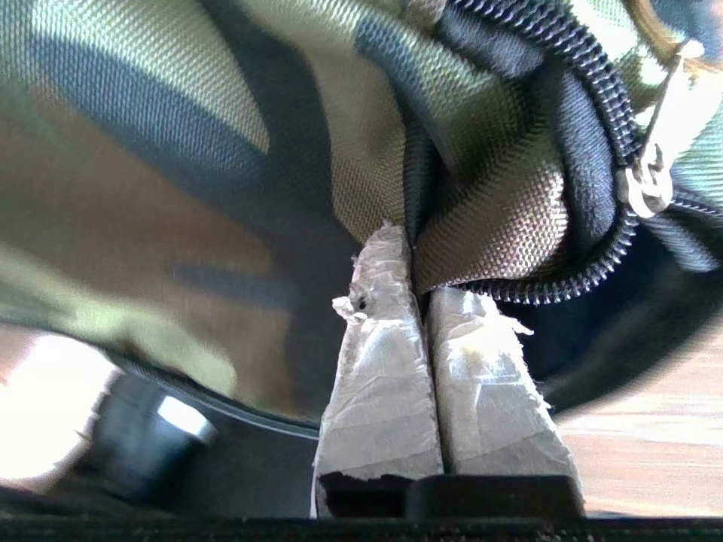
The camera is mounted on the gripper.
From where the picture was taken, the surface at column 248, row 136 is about 9.7in away.
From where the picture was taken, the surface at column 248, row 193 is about 10.8in away.
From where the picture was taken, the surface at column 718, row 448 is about 17.6in away.
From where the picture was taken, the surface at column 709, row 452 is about 17.9in away.
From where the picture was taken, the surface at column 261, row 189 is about 10.7in away.
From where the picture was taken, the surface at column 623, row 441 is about 18.5in away.
